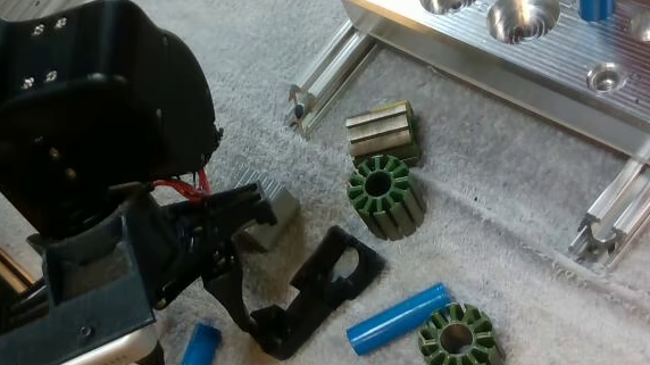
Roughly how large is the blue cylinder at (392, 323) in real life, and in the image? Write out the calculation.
Physical size ≈ 6.2 cm
Opposite edges: (352, 344), (448, 295)
Size in the image = √((448 − 352)² + (344 − 295)²) = 108 px
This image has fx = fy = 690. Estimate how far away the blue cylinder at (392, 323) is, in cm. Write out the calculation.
Depth = focal length × physical size ÷ size in the image = 690 × 6.2 ÷ 108 = 39.6 cm
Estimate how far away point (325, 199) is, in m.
0.469
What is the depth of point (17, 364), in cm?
27.7
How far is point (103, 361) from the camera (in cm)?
27.5
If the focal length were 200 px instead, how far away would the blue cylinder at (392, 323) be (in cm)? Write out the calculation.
Depth = focal length × physical size ÷ size in the image = 200 × 6.2 ÷ 108 = 11.5 cm
